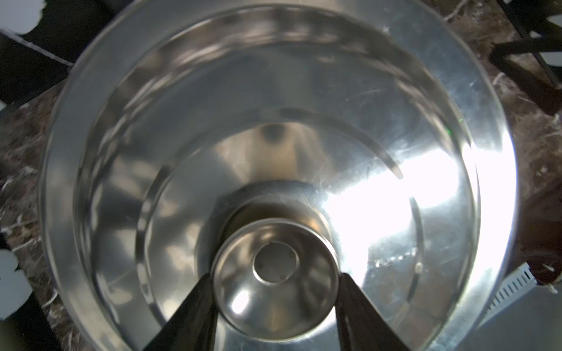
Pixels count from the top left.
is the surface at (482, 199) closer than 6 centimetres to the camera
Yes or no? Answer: no
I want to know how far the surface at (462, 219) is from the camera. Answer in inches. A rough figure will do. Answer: 4 inches
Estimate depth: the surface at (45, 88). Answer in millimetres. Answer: 401 millimetres
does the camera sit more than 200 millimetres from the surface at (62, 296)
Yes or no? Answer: no
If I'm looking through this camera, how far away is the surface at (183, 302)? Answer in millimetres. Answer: 73 millimetres
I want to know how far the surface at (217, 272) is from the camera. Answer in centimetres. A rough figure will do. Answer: 8 centimetres
